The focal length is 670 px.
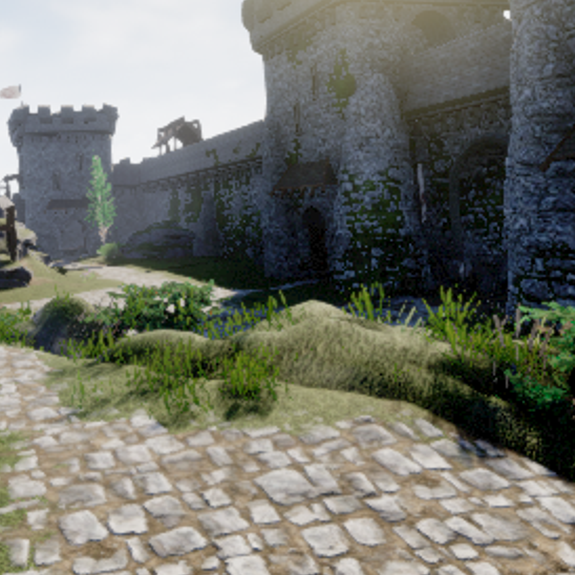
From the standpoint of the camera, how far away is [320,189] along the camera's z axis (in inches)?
1403

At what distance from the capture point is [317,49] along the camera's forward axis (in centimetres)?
3366

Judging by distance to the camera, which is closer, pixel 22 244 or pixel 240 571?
pixel 240 571

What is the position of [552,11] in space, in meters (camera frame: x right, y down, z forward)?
(8.35, -8.80, 20.87)

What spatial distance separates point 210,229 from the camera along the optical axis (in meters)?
59.1

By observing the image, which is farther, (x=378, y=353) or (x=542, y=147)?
(x=542, y=147)

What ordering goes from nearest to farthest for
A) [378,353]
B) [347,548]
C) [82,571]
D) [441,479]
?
[82,571], [347,548], [441,479], [378,353]

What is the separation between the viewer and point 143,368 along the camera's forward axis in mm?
9531

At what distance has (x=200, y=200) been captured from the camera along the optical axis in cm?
6227

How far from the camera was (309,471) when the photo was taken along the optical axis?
250 inches

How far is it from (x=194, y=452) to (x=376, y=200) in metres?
25.6

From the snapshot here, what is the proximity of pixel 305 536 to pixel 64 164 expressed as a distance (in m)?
74.8

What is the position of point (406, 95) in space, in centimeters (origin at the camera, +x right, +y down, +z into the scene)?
(574, -952, 3237)

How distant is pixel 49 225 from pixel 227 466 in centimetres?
7307

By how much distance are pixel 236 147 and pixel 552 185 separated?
33.6 m

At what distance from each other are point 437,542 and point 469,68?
26.4 m

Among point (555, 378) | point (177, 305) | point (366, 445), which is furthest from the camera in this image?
point (177, 305)

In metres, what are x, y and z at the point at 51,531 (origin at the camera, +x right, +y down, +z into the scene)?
(-1.76, 1.74, 5.24)

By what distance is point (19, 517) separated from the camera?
5.37 m

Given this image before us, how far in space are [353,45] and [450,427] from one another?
27.4 meters

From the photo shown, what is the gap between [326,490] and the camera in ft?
19.9

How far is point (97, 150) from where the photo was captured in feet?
247

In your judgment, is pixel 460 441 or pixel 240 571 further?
pixel 460 441
